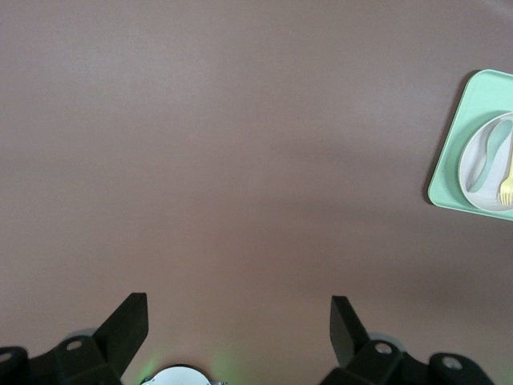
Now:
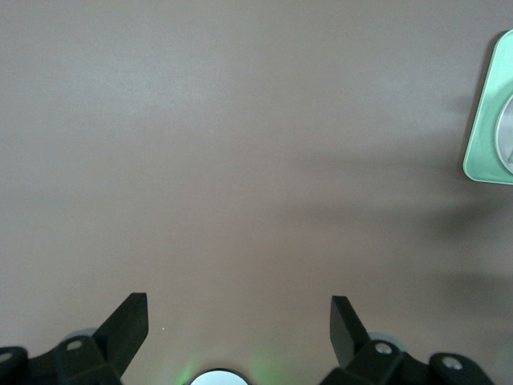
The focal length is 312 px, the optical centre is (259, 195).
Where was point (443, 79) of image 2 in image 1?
[418, 108]
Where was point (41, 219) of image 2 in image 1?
[9, 208]
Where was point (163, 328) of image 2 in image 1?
hidden
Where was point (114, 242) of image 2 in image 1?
[85, 237]
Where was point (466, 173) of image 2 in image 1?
[430, 199]
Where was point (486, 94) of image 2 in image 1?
[455, 127]
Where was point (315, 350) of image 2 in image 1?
[275, 352]
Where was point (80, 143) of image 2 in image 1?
[56, 136]
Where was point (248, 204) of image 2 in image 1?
[222, 211]
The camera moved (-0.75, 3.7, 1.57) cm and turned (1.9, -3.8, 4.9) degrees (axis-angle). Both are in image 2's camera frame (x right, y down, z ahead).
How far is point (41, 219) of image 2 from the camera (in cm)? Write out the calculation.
In image 1: (9, 208)
Lens distortion: small
Without the rotation = (9, 208) rotated by (-1.9, 3.8, -4.9) degrees = (43, 237)
Parallax in y = 237 − 219 = 18 px
Pixels from centre = 237 − 195 = 42 px
Depth = (focal length × move down − pixels from centre × move ahead) / parallax = (312 × 3.7 − 42 × 1.57) / 18 = (1154.4 − 65.94) / 18 = 1088.46 / 18 = 60.5 cm
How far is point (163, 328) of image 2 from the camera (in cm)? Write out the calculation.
In image 1: hidden, so can't triangulate
Depth ≈ 65.8 cm
